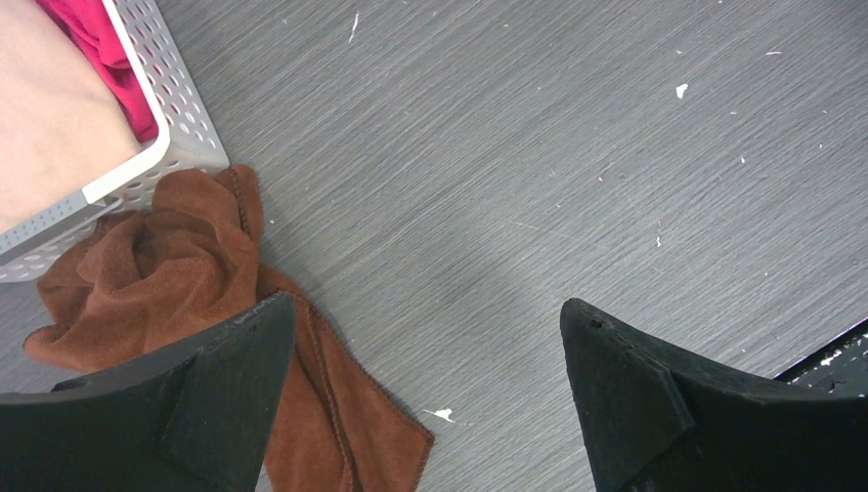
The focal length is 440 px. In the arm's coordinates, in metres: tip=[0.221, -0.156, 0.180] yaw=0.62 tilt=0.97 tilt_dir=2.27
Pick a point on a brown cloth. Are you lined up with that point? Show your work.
Brown cloth: at (152, 281)
Going straight down, the gripper lands at: (456, 296)
Offset right in the picture ≈ -0.177 m
Offset up in the picture ≈ 0.008 m
Picture right, in the arm's axes = (cos(yaw), sin(yaw)) = (cos(0.62), sin(0.62)) = (0.814, 0.581)
Picture up, in the arm's axes = (-sin(yaw), cos(yaw)) = (-0.581, 0.814)
Move = offset right × picture right + offset up × picture up = -0.177 × (0.814, 0.581) + 0.008 × (-0.581, 0.814) = (-0.149, -0.096) m
Target = tip + move = (0.221, -0.156) + (-0.149, -0.096) = (0.072, -0.252) m
Distance to move = √((-0.149)² + (-0.096)²) = 0.177 m
Lined up (within 0.02 m)? 0.177 ≥ 0.02, so no
